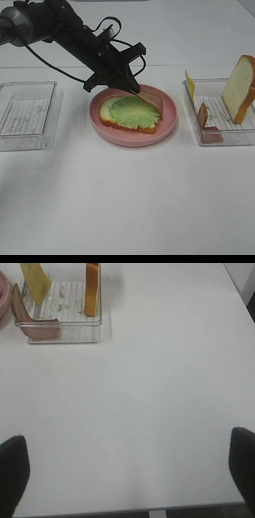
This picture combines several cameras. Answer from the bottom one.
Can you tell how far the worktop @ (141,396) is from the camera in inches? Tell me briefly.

I'd say 15.5in.

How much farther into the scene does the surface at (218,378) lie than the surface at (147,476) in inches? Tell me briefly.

By about 3.5in.

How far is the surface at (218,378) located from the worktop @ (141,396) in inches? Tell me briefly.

5.0in

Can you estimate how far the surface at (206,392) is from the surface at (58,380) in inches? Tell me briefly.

That's roughly 8.9in.

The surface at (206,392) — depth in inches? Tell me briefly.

It's about 15.9in away.

